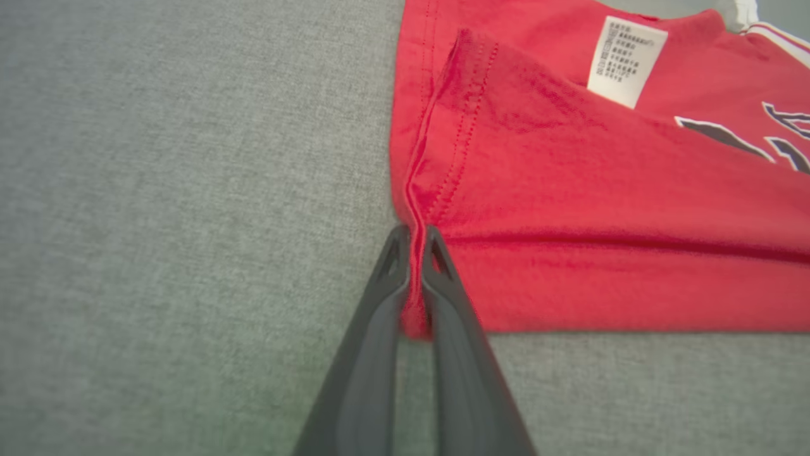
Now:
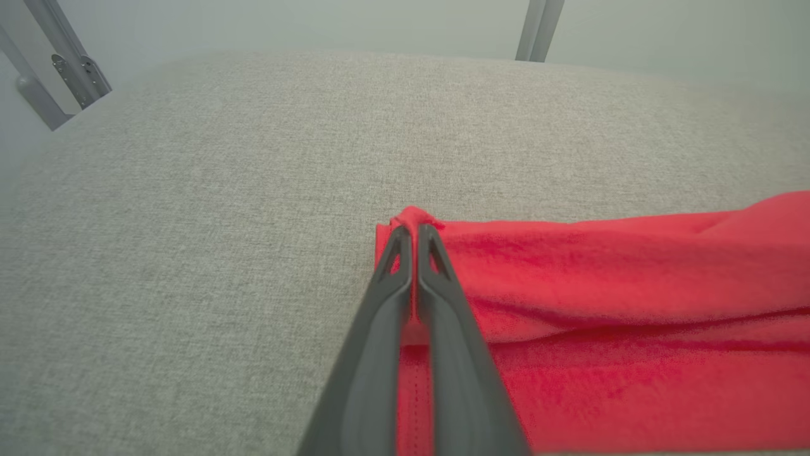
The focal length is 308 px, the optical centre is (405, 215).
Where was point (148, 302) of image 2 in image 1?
[114, 93]
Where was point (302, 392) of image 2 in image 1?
[288, 202]
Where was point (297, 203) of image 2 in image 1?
[301, 26]
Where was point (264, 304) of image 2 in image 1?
[252, 113]
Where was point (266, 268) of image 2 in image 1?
[257, 80]
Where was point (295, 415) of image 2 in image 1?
[278, 222]
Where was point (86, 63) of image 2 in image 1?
out of view
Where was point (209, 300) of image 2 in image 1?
[187, 100]
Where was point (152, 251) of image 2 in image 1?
[124, 47]
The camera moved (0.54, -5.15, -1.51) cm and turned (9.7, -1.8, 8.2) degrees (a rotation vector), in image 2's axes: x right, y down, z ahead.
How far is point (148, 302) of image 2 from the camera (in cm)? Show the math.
Match in image 1: (114, 93)
Lens distortion: too large to triangulate
Depth ≈ 13.8 cm
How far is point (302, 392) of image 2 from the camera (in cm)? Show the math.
Match in image 1: (288, 202)
Lens distortion: small
With the camera's turn undone = (288, 202) rotated by (-9.7, 1.8, -8.2) degrees = (301, 270)
Disparity in y = 270 − 392 = -122 px
Pixels from centre = 270 − 215 = 55 px
Depth = (focal length × move down − pixels from centre × move ahead) ÷ disparity = (308 × (-5.15) − 55 × (-1.51)) ÷ (-122) = (-1586.2 − (-83.05)) ÷ (-122) = -1503.15 ÷ (-122) = 12.3 cm
